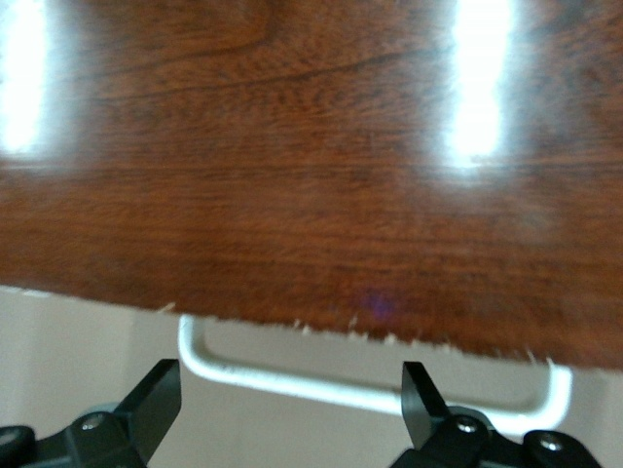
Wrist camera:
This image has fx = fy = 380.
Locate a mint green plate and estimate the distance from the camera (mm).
No mint green plate in this image.
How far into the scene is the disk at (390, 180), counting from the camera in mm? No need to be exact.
Not in frame.
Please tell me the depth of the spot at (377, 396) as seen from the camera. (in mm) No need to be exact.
161
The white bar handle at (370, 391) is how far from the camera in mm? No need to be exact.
164
